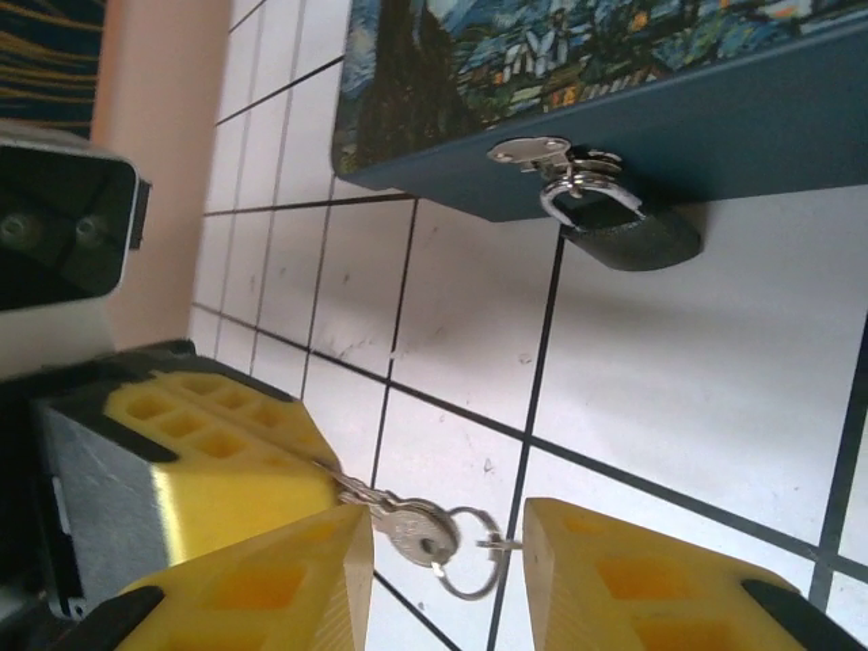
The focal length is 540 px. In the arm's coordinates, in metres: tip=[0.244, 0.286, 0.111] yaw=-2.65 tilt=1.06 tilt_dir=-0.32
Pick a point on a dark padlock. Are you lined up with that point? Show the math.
Dark padlock: at (631, 233)
Going straight down, the gripper lands at: (712, 493)
Offset right in the picture ≈ -0.001 m
Offset up in the picture ≈ 0.073 m
Picture right, in the arm's axes = (cos(yaw), sin(yaw)) = (cos(-2.65), sin(-2.65)) = (-0.882, -0.472)
Picture up, in the arm's axes = (-sin(yaw), cos(yaw)) = (0.472, -0.882)
Move = offset right * picture right + offset up * picture up = -0.001 * (-0.882, -0.472) + 0.073 * (0.472, -0.882) = (0.035, -0.064) m
Target = tip + move = (0.244, 0.286) + (0.035, -0.064) = (0.279, 0.222) m
Distance to move = sqrt(0.035^2 + (-0.064)^2) = 0.073 m
Lined up (within 0.02 m)? 0.073 >= 0.02, so no
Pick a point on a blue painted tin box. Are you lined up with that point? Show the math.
Blue painted tin box: at (570, 82)
Going straight down, the gripper lands at: (712, 493)
Offset right in the picture ≈ 0.020 m, after correcting for the viewing angle (in raw pixels, the point is left of the landing spot)
Offset up in the picture ≈ 0.084 m
Picture right, in the arm's axes = (cos(yaw), sin(yaw)) = (cos(-2.65), sin(-2.65)) = (-0.882, -0.472)
Picture up, in the arm's axes = (-sin(yaw), cos(yaw)) = (0.472, -0.882)
Move = offset right * picture right + offset up * picture up = 0.020 * (-0.882, -0.472) + 0.084 * (0.472, -0.882) = (0.022, -0.084) m
Target = tip + move = (0.244, 0.286) + (0.022, -0.084) = (0.266, 0.202) m
Distance to move = sqrt(0.022^2 + (-0.084)^2) = 0.087 m
Lined up (within 0.02 m)? 0.087 >= 0.02, so no
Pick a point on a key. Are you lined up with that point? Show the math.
Key: at (414, 526)
Going straight down, the gripper lands at: (712, 493)
Offset right in the picture ≈ -0.024 m
Offset up in the picture ≈ -0.003 m
Picture right, in the arm's axes = (cos(yaw), sin(yaw)) = (cos(-2.65), sin(-2.65)) = (-0.882, -0.472)
Picture up, in the arm's axes = (-sin(yaw), cos(yaw)) = (0.472, -0.882)
Move = offset right * picture right + offset up * picture up = -0.024 * (-0.882, -0.472) + (-0.003) * (0.472, -0.882) = (0.020, 0.014) m
Target = tip + move = (0.244, 0.286) + (0.020, 0.014) = (0.264, 0.300) m
Distance to move = sqrt(0.020^2 + 0.014^2) = 0.024 m
Lined up (within 0.02 m)? 0.024 >= 0.02, so no
